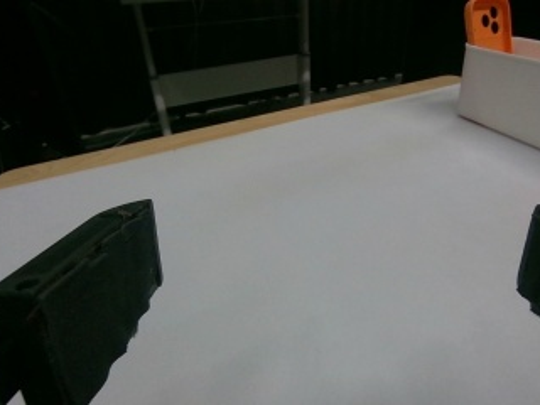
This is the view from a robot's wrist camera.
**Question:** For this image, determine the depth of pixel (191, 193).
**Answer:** Looks like 36.6 centimeters.

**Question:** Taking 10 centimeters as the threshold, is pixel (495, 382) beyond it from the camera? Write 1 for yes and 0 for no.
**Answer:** 1

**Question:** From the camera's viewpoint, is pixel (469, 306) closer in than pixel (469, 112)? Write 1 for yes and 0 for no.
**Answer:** 1

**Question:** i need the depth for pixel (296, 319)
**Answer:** That's 23.2 centimeters.

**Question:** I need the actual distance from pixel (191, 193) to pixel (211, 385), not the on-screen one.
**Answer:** Roughly 20.3 centimeters in a straight line.

